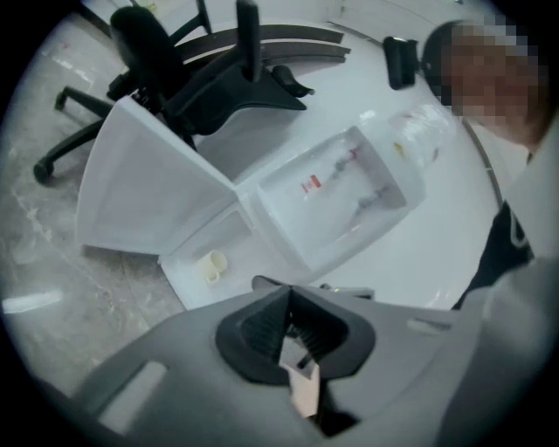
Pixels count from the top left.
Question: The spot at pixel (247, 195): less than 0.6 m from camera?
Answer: Yes

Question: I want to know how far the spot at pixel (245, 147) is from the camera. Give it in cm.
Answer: 79.9 cm

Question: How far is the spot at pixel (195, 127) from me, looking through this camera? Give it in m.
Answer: 0.365 m

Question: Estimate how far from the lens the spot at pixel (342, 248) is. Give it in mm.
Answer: 279 mm

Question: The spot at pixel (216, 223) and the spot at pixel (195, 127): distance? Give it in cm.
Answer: 37.2 cm

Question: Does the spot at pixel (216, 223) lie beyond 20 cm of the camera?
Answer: Yes

